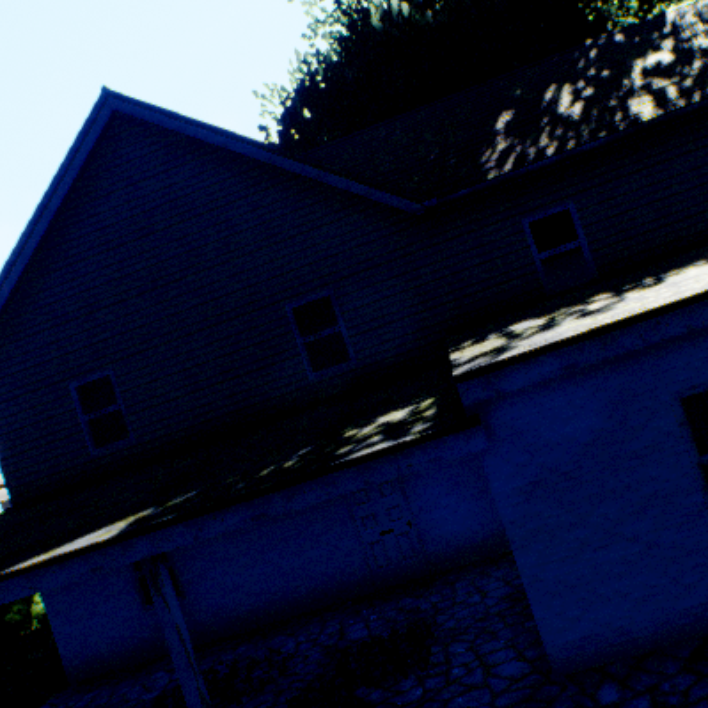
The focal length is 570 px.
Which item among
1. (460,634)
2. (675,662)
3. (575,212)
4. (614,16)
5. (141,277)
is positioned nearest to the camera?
(675,662)

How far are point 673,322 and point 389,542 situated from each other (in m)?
7.38

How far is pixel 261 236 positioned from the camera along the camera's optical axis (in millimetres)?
12086

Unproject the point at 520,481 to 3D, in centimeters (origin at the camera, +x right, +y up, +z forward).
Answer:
(183, -140, 594)

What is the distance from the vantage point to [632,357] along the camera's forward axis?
5773 mm

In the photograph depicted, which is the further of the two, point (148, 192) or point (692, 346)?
point (148, 192)

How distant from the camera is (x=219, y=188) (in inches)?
486

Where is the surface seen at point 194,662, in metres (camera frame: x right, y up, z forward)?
(-2.01, -3.97, 7.26)

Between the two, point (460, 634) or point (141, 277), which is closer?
point (460, 634)

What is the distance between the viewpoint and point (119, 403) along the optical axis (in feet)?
41.1

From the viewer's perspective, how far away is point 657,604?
556cm

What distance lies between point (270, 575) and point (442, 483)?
4.05m

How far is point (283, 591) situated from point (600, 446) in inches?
318

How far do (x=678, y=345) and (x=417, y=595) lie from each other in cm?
665

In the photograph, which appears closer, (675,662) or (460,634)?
(675,662)

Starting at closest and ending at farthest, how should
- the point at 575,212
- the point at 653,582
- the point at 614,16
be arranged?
the point at 653,582 < the point at 575,212 < the point at 614,16

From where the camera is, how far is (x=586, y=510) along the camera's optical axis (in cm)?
578

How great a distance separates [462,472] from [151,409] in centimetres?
661

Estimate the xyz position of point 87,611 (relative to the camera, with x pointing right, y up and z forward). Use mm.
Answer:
(-5606, -5530, 12426)

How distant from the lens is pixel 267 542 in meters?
11.7

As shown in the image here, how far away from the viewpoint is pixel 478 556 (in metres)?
10.8

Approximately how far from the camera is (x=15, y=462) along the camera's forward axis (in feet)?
42.5

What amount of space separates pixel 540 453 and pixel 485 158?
7.80m
